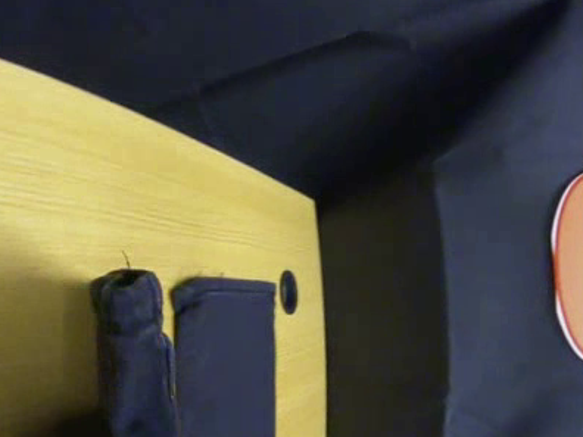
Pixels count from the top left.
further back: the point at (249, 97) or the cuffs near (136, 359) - The point at (249, 97).
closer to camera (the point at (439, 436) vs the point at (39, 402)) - The point at (39, 402).
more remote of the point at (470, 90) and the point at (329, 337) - The point at (329, 337).
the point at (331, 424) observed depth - 62.2 cm.
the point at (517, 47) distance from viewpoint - 50.9 cm.
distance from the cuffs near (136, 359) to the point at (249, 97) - 59.5 cm.
